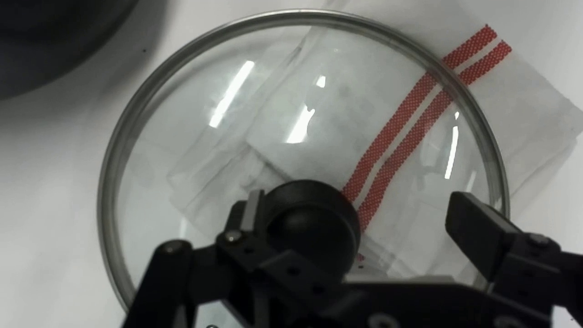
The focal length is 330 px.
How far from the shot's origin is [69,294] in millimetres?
211

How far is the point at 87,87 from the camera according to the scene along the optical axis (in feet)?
0.690

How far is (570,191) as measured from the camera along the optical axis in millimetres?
230

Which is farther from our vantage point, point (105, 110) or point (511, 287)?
point (105, 110)

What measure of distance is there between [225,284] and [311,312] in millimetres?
44

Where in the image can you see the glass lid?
(283, 136)

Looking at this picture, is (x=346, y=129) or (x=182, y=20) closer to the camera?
(x=346, y=129)

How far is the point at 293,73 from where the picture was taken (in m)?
0.188

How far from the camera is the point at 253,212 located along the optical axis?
0.437 feet

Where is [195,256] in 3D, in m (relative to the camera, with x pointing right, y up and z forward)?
(-0.031, -0.029, 0.107)

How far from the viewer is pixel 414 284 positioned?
97 mm

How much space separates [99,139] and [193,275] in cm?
15.2

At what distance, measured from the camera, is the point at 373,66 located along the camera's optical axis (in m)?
0.193

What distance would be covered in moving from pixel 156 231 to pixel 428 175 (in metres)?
0.173

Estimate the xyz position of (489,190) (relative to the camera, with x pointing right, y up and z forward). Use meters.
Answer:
(0.121, -0.015, 0.205)

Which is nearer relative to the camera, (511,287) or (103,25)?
(511,287)

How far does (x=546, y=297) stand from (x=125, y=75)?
0.232 meters

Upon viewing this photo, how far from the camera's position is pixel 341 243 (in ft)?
0.536
